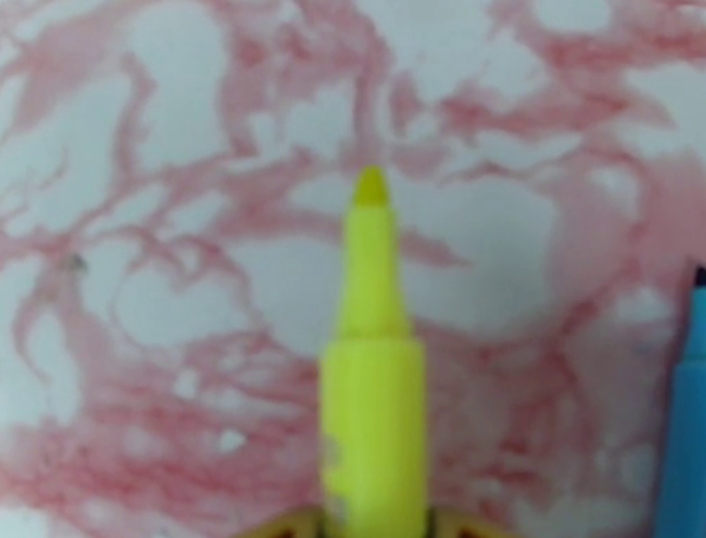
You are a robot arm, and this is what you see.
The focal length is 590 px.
(1) Compute the norm of the vector from the point at (x=45, y=336) to the uncapped thin yellow plastic marker located at (x=371, y=312). [meters]
Solution: approx. 0.126 metres
(2) What distance is there between the point at (x=645, y=64) and the point at (x=385, y=388) in meters?
Solution: approx. 0.142 metres
(3) Which is closer to where the photo was taken from, the uncapped thin yellow plastic marker located at (x=371, y=312) or the point at (x=645, y=64)?
Solution: the uncapped thin yellow plastic marker located at (x=371, y=312)
(4) 0.26 metres — is the point at (x=254, y=158) closer than that to the camera?
Solution: yes
(5) How far is the point at (x=45, y=336) from me, looking through this camera in meters?
Solution: approx. 0.162 metres
(6) Which of these is closer to the viewer: the point at (x=504, y=361) or the point at (x=385, y=388)?
Solution: the point at (x=385, y=388)
